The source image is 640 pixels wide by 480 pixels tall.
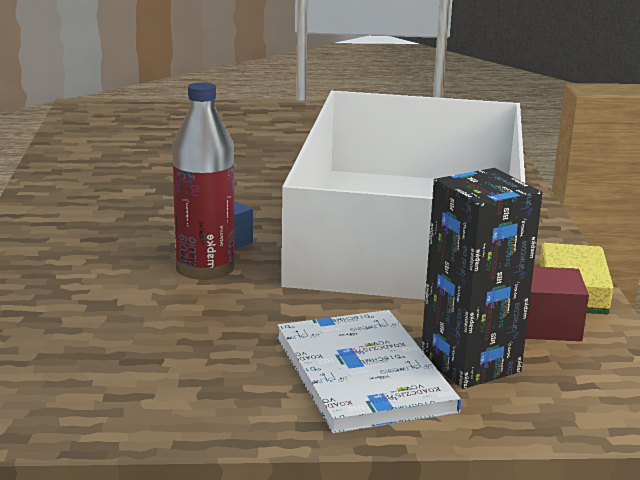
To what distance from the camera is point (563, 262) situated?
3.988 ft

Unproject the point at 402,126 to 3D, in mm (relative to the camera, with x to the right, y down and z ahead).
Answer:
(115, -158, 1514)

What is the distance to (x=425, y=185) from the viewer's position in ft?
4.961

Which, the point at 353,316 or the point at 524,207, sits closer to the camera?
the point at 524,207

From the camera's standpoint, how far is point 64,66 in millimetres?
4615

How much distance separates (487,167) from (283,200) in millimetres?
444

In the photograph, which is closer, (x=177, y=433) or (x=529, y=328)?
(x=177, y=433)

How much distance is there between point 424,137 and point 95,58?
135.69 inches

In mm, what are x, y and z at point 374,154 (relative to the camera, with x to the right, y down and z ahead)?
(77, -121, 1537)

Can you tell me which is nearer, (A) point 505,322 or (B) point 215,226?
(A) point 505,322

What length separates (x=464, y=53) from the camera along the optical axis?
18.190 ft

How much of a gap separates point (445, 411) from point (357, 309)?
21.4 cm

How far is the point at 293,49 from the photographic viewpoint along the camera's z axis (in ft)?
18.120

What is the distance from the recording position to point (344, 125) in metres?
1.526

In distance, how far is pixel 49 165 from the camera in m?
1.555

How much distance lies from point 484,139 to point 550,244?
28.6 centimetres

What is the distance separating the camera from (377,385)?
1002mm
